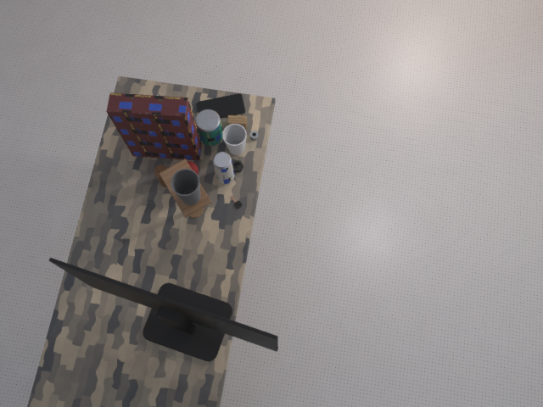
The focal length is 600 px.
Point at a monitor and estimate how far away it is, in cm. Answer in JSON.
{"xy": [180, 315], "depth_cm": 142.1}
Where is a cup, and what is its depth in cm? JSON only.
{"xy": [186, 186], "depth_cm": 159.4}
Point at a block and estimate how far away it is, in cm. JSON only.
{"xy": [237, 120], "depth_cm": 184.3}
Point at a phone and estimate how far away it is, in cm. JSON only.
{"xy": [224, 105], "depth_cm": 189.5}
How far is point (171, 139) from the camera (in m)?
1.707
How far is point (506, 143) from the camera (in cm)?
252.0
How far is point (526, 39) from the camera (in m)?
2.677
